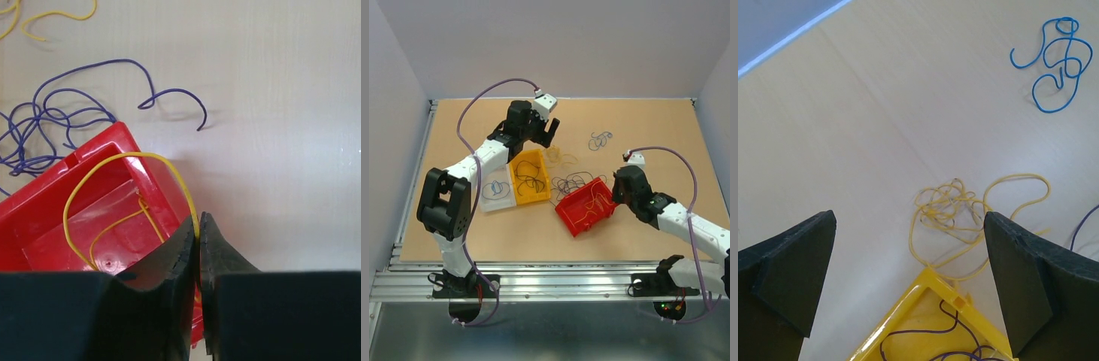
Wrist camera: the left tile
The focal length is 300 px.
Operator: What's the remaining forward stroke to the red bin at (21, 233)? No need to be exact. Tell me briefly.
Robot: About 1 inch, forward only.
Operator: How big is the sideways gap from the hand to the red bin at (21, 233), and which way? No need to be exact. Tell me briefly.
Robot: 5 inches to the left, approximately.
